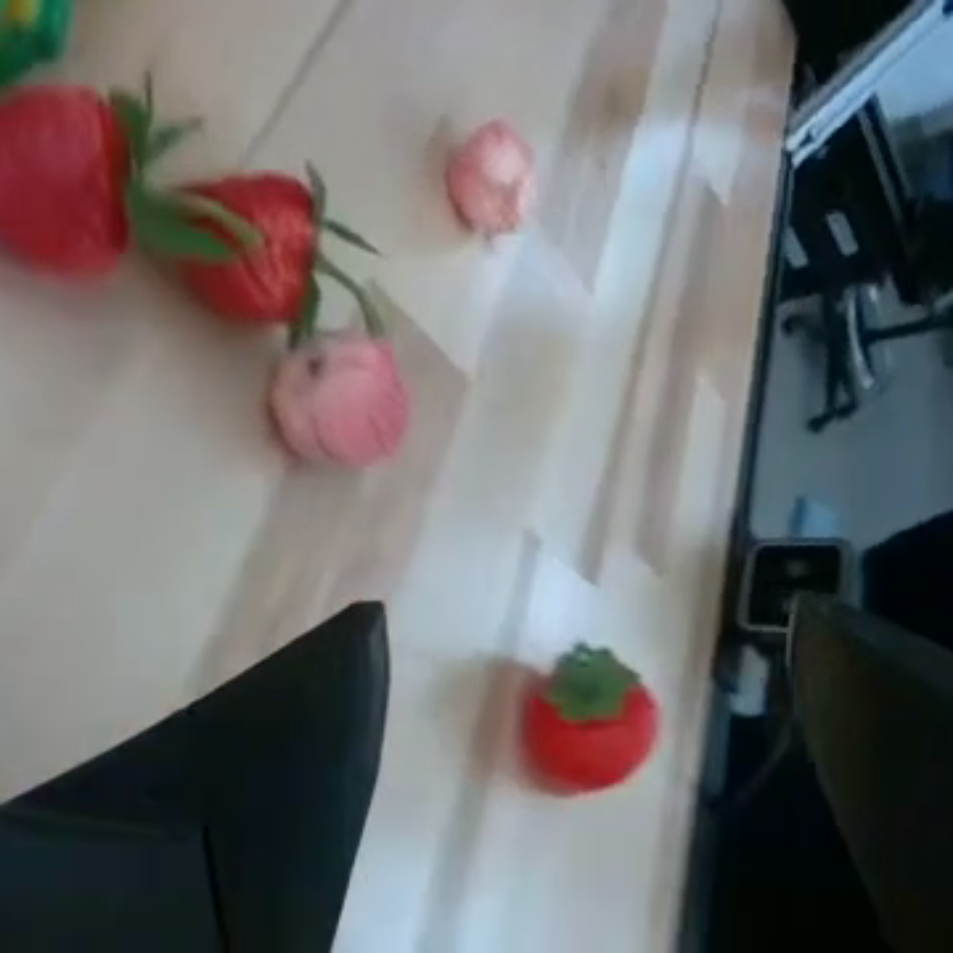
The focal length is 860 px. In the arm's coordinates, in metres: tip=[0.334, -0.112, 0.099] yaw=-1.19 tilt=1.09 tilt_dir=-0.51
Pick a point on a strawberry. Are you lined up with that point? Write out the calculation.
Strawberry: at (589, 716)
Where the gripper would land if it went straight down: (123, 658)
Offset right in the image ~ 0.128 m
Offset up in the image ~ -0.012 m
Image right, in the arm's axes = (cos(yaw), sin(yaw)) = (cos(-1.19), sin(-1.19)) = (0.372, -0.928)
Image up, in the arm's axes = (-sin(yaw), cos(yaw)) = (0.928, 0.372)
Move = offset right * image right + offset up * image up = 0.128 * (0.372, -0.928) + (-0.012) * (0.928, 0.372) = (0.036, -0.123) m
Goal = tip + move = (0.334, -0.112) + (0.036, -0.123) = (0.370, -0.235) m
Distance to move = sqrt(0.036**2 + (-0.123)**2) = 0.128 m
Lined up (within 0.02 m)? 0.128 >= 0.02, so no
